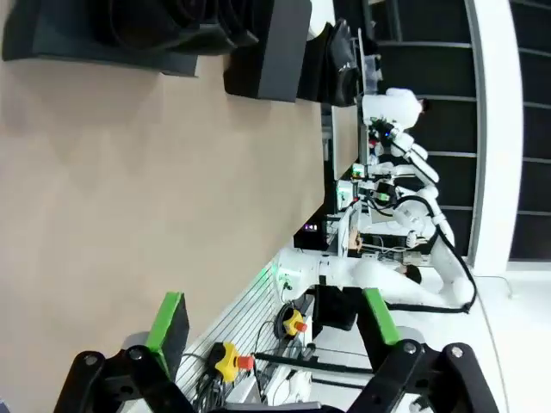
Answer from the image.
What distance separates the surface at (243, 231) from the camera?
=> 60.5 cm
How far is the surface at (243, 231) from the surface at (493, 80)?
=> 450.3 cm
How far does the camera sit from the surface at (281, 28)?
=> 49.8 cm
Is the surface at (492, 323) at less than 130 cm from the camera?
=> no
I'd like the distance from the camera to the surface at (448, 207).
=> 443.4 cm
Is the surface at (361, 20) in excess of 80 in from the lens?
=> yes
